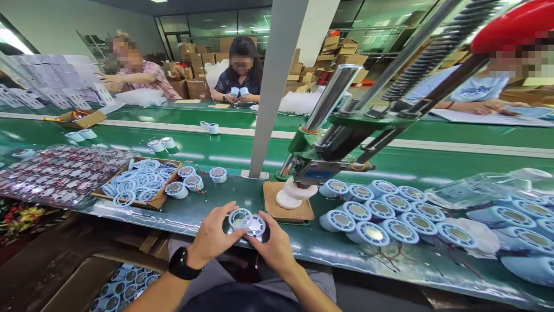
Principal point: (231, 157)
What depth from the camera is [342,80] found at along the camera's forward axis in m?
0.190

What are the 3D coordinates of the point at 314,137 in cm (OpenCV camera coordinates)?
(15.9, -5.0, 26.2)

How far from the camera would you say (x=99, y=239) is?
955 mm

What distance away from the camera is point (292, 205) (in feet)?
1.175

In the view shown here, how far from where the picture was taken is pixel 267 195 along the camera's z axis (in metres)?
0.397

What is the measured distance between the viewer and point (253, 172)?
17.67 inches

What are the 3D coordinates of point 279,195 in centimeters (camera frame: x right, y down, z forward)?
(12.8, 13.8, 36.8)

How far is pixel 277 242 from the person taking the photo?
10.81 inches

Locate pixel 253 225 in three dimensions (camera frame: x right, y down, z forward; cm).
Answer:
(5.0, 21.3, 31.9)

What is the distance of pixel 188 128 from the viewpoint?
79.4cm

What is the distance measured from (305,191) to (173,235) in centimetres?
61.8

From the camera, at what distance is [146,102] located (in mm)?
1114

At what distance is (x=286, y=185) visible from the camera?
11.90 inches
